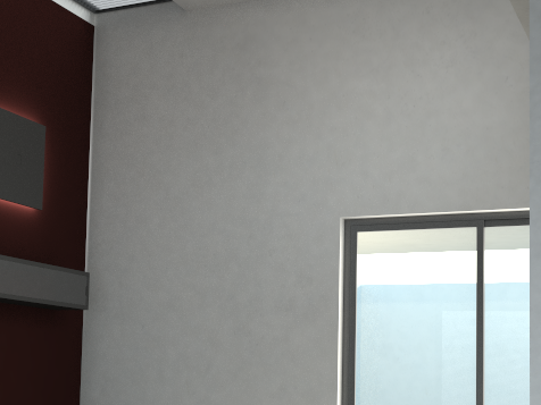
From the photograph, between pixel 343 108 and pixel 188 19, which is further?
pixel 188 19

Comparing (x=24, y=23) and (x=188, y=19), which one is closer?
(x=24, y=23)

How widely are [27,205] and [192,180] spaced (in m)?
1.37

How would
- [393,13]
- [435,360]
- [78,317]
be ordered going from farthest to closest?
[78,317], [393,13], [435,360]

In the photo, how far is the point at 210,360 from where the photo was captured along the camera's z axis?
25.9 feet

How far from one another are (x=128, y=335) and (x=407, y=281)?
2.32 metres

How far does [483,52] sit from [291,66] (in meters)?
1.45

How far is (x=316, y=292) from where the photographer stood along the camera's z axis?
7.65 meters

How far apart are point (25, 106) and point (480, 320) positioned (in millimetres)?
3777

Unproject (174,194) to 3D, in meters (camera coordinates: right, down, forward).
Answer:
(-0.79, -0.07, 8.26)

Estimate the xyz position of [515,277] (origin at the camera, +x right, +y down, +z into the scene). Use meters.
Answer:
(1.70, 0.53, 7.26)

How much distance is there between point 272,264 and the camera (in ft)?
25.7

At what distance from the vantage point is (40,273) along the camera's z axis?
7334mm

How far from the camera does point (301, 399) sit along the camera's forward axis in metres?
7.55

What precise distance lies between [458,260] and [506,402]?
105cm

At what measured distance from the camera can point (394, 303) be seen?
7517 mm

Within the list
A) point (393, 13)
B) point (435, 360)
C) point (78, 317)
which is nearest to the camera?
point (435, 360)

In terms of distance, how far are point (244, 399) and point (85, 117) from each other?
2.80 metres

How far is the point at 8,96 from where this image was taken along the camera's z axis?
24.9ft

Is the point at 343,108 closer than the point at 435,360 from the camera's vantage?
No

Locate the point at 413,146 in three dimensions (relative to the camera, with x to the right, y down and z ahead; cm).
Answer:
(103, -40, 757)

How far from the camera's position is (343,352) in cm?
759

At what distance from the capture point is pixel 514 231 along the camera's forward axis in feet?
24.0
